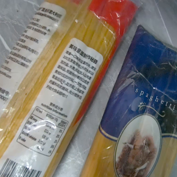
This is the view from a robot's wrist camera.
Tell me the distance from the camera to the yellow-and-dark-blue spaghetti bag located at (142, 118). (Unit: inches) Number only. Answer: 5.2
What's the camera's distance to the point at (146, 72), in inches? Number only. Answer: 5.5
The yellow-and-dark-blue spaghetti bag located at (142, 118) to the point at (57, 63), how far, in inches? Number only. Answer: 3.4
